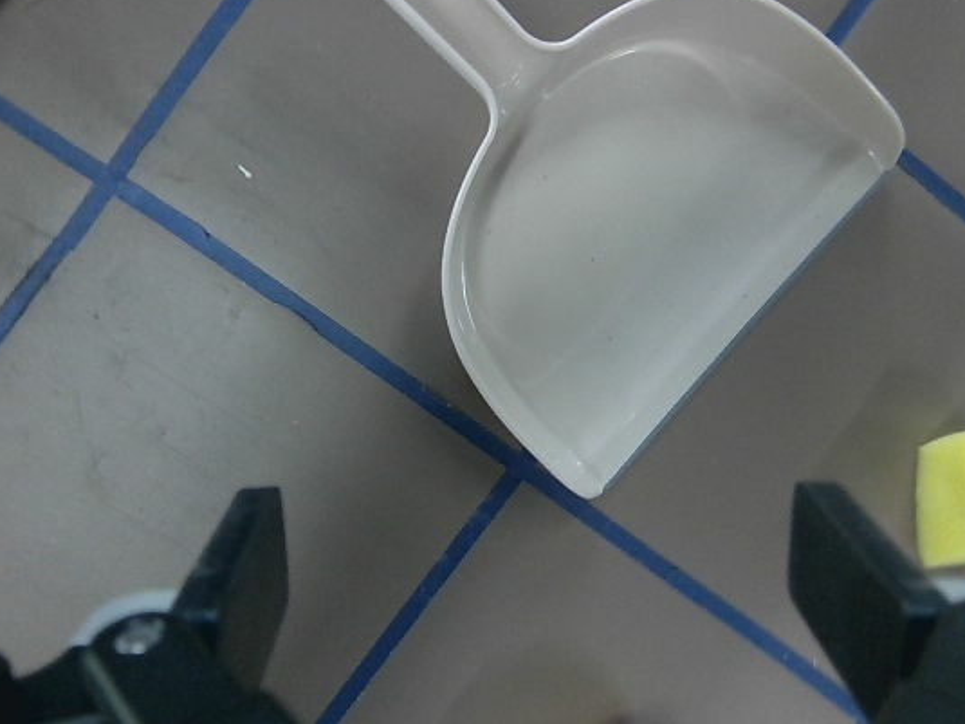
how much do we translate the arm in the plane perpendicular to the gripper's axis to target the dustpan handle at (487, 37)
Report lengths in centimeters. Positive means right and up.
-1.1, 10.2
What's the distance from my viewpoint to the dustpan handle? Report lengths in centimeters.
36.6
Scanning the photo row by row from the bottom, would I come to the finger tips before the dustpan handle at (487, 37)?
yes
